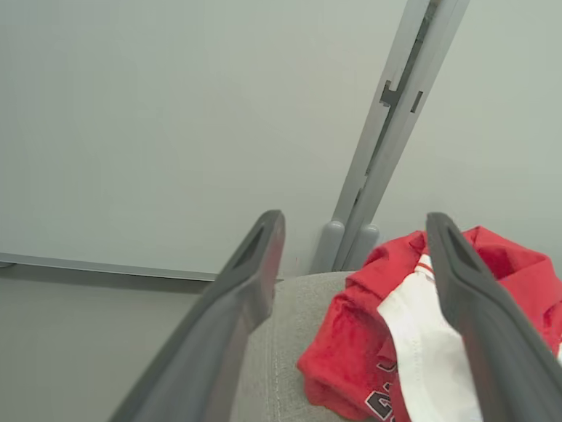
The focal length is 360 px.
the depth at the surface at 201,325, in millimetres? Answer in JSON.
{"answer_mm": 75}

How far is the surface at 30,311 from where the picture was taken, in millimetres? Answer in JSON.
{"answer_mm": 673}

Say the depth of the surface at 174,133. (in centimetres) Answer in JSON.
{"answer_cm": 54.9}

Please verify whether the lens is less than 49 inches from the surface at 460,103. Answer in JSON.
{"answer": true}

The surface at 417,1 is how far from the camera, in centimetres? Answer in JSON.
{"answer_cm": 45.1}

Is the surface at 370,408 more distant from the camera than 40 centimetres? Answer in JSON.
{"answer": false}

